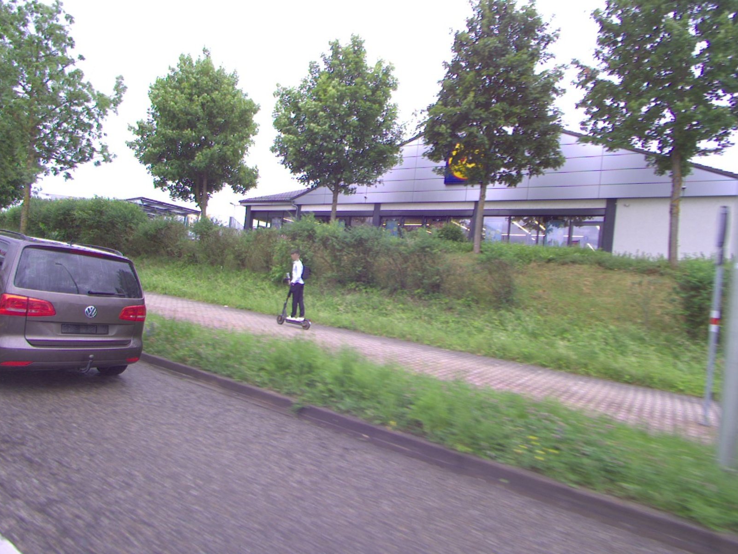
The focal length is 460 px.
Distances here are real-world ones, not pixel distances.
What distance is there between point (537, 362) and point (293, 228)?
36.5ft

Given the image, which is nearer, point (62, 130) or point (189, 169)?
point (62, 130)

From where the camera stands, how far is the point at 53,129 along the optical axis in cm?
1357

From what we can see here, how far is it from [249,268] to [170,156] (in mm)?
9861

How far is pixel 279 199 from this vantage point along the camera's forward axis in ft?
108

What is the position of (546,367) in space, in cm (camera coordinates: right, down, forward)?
(403, 197, 1030)

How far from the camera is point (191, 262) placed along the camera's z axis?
22585 mm

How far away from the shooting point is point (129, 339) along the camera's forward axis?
493cm

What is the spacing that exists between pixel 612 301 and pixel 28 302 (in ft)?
46.7

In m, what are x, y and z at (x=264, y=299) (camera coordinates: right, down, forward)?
(-4.07, 0.85, 17.64)

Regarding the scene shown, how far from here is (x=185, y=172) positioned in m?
26.0

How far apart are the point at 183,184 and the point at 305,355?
25057mm

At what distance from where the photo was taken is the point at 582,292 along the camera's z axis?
47.7 feet

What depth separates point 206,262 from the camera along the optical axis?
71.2ft

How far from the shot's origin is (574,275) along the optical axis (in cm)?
1548

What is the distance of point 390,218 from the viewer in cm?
2781

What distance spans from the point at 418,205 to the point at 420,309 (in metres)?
12.8

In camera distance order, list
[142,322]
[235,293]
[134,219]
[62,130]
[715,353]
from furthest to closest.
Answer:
[134,219], [235,293], [62,130], [715,353], [142,322]

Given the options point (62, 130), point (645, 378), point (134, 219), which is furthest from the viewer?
point (134, 219)

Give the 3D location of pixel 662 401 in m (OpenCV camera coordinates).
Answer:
(5.15, 2.10, 7.96)

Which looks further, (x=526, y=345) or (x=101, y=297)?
(x=526, y=345)

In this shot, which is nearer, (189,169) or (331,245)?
(331,245)

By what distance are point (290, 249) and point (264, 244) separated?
1.38m
